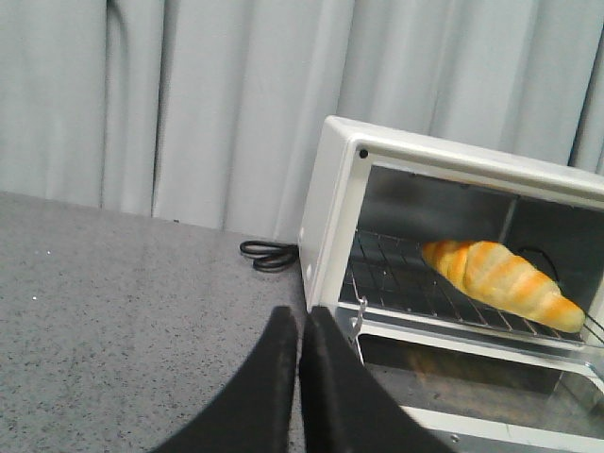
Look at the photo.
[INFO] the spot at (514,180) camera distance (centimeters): 41.8
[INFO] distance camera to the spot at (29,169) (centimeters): 66.6
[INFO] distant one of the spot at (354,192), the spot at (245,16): spot at (245,16)
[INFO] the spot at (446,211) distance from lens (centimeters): 67.2
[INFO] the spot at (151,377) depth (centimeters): 35.7
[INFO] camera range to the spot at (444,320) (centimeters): 46.1
